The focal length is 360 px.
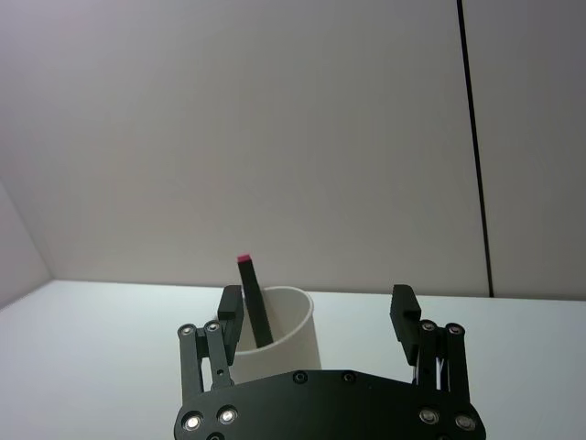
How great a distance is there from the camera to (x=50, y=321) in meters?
0.661

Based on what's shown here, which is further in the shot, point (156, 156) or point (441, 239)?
point (156, 156)

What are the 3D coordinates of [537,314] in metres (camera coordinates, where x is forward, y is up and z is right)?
(0.367, -0.098, 0.250)

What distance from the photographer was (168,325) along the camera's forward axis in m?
0.544

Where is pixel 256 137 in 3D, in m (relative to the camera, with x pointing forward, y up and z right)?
(0.470, 0.108, -0.049)

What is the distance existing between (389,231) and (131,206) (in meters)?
0.460

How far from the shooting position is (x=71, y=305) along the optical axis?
70.3 centimetres

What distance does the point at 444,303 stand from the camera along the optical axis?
42.7cm

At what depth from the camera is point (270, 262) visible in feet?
1.811

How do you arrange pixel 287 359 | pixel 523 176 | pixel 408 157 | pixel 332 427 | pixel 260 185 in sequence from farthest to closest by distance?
pixel 260 185 > pixel 408 157 > pixel 523 176 > pixel 287 359 > pixel 332 427

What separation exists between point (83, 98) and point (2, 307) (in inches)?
21.31

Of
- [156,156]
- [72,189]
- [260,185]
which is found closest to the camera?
[260,185]

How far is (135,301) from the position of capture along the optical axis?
2.160 feet

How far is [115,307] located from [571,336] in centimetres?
66.9

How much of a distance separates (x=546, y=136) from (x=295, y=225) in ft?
0.988

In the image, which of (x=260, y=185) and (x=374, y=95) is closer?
(x=374, y=95)

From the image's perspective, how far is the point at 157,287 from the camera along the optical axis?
0.689 metres

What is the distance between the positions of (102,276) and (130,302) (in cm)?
18.7

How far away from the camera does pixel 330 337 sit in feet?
1.397

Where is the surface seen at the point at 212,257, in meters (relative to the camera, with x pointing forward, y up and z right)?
(0.605, -0.062, -0.137)

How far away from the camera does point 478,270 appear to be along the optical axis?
16.25 inches

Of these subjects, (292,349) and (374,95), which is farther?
(374,95)

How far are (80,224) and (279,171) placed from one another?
0.507 m
